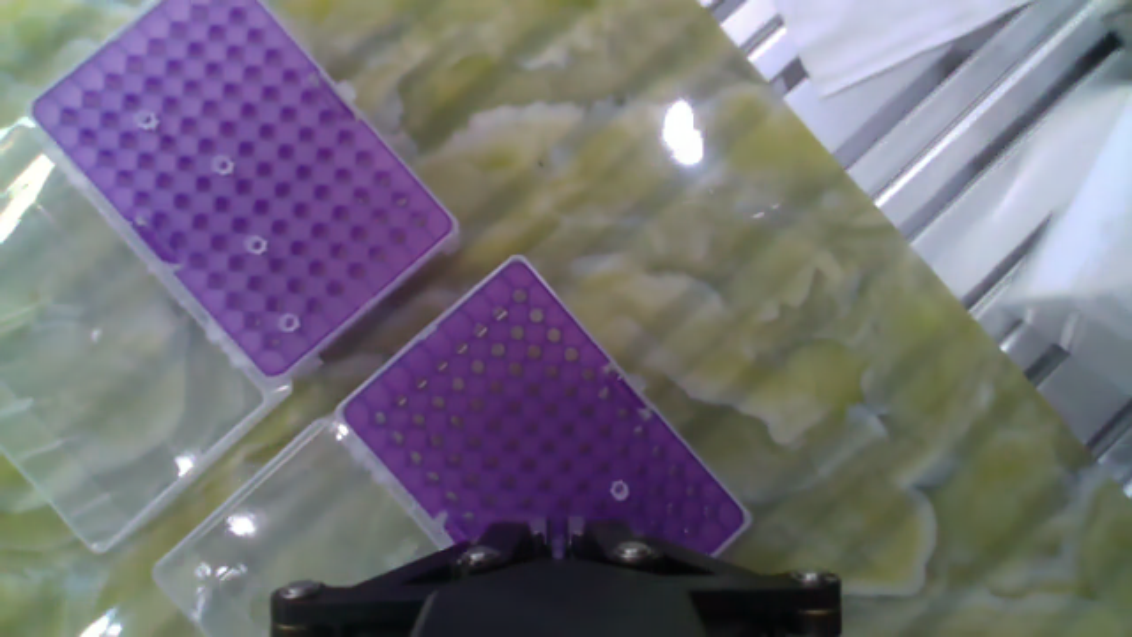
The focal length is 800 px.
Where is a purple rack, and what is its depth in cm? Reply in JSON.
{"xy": [257, 186], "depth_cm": 26.3}
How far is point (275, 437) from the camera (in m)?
0.30
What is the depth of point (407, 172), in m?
0.27
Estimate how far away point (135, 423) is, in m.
0.30
